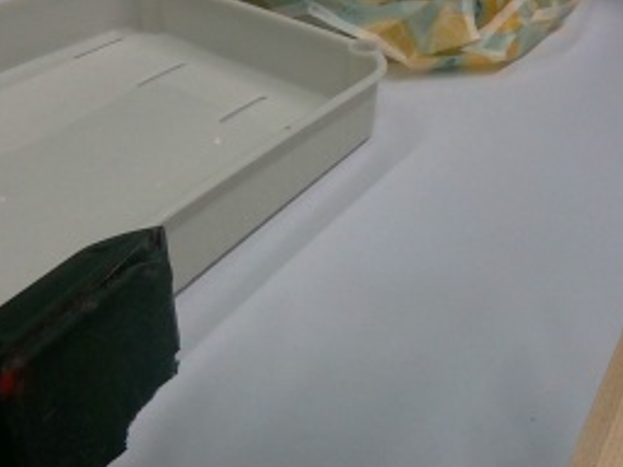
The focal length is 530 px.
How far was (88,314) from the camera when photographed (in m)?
0.071

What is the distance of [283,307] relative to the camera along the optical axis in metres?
0.198

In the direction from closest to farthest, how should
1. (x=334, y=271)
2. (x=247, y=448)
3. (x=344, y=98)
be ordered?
(x=247, y=448) < (x=334, y=271) < (x=344, y=98)

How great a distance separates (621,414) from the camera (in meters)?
0.163

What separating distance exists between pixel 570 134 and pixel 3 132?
0.292 meters

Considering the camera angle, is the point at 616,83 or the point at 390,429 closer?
the point at 390,429

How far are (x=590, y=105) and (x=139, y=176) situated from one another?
0.252m

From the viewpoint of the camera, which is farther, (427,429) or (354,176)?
(354,176)

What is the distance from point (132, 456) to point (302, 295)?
7.6 cm

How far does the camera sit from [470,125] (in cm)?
28.2

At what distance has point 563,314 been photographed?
0.621 feet

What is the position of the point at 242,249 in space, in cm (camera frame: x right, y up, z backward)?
(-2.7, -0.6, -22.0)

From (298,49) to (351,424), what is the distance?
20.4cm

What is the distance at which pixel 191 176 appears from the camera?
0.827ft

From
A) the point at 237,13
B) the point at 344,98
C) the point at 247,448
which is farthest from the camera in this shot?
the point at 237,13

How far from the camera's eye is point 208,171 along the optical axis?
10.03 inches

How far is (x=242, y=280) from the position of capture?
8.20 inches

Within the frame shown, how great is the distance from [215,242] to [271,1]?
0.607 ft

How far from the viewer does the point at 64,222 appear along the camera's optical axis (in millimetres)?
232

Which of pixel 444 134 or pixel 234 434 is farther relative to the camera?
pixel 444 134

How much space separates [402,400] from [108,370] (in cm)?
11.6

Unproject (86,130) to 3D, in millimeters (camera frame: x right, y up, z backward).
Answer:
(-111, 52, -281)

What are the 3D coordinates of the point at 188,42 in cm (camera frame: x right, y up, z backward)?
(-7.5, 12.0, -34.3)
